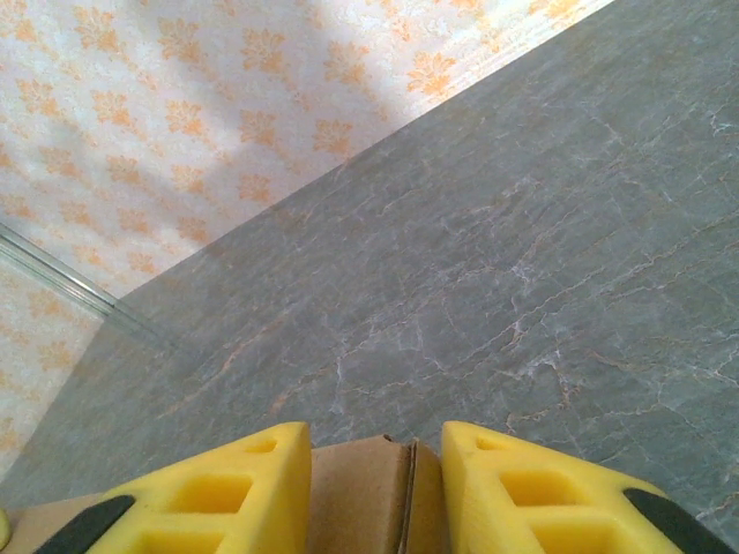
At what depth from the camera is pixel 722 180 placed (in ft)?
0.794

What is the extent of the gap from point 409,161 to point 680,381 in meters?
0.343

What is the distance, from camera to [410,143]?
505 mm

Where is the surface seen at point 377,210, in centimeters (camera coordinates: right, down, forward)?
(0.3, -6.3, 45.3)

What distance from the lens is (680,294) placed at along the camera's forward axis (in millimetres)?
217

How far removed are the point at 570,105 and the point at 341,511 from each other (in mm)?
371

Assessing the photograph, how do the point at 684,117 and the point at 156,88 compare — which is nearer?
the point at 684,117

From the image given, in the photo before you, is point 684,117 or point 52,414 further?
point 52,414

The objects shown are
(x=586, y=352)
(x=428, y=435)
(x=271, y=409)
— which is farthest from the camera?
(x=271, y=409)

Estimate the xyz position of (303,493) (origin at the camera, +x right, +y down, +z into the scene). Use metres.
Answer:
(-0.013, 0.040, 0.082)

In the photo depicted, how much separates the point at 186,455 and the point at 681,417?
366 mm

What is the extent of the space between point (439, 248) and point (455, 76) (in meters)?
0.250

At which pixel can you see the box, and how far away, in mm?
(352, 477), 97 mm

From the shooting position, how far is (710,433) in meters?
0.176

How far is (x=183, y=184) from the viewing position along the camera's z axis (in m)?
0.641

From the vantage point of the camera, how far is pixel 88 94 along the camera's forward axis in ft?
1.826

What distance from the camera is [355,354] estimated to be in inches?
13.22

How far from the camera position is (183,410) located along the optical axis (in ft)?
1.438
